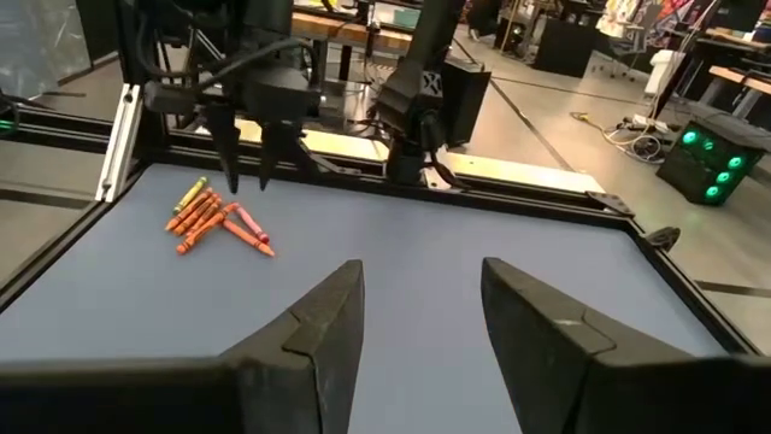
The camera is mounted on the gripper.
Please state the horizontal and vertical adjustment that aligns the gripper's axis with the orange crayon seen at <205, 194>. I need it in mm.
left by 232 mm, down by 91 mm
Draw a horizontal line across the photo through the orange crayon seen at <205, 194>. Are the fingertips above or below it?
below
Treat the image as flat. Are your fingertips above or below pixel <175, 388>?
above
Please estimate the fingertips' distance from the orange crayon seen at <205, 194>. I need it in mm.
443 mm
